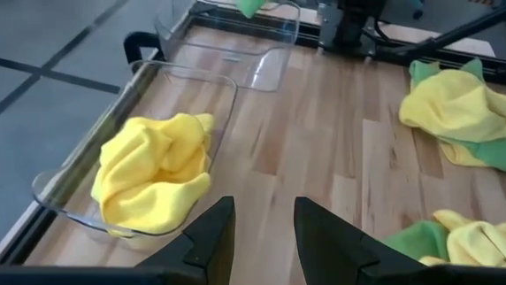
Query: What forward distance along the gripper's axis separates the fingertips from the green towel at pixel (x=419, y=242)? Tell me briefly.
Result: Around 223mm forward.
Query: Which way and how far, horizontally and vertically, to line the fingers up with the green towel at pixel (x=419, y=242)? Answer in a sentence.
Result: Translate 226mm to the right and 174mm down.
Query: how far from the separate yellow towel at pixel (x=152, y=181) are the gripper tips right now
Answer in a sentence.
Result: The gap is 262mm.
